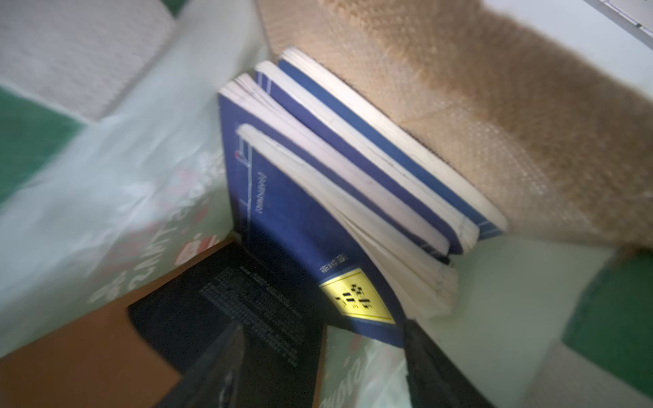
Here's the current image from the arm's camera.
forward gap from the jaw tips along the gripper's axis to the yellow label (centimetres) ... 4.2
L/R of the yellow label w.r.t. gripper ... right
